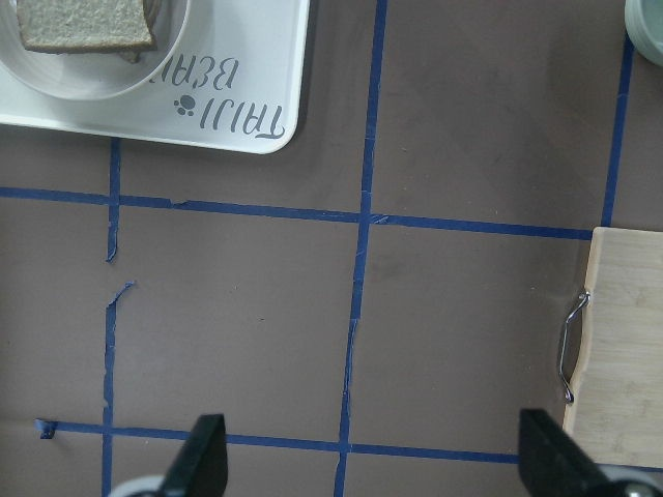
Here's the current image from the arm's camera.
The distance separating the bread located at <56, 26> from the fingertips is 17.0 inches.
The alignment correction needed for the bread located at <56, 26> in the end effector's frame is 9.8 inches left and 8.6 inches up.
